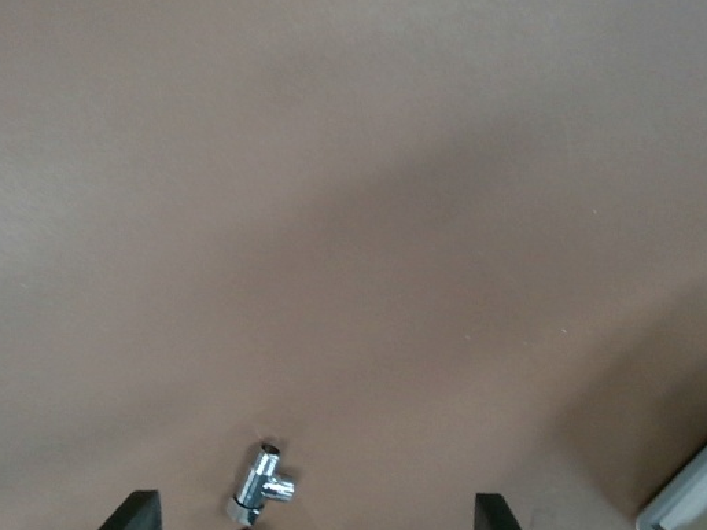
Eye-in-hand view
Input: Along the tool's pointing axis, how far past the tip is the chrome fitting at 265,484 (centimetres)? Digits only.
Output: 21.7
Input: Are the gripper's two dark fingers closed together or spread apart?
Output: The two dark fingers are spread apart.
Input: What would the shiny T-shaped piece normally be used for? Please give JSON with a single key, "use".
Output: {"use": "joining pipes or hoses in plumbing"}
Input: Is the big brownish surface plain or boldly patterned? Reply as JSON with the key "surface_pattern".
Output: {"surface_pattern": "plain"}
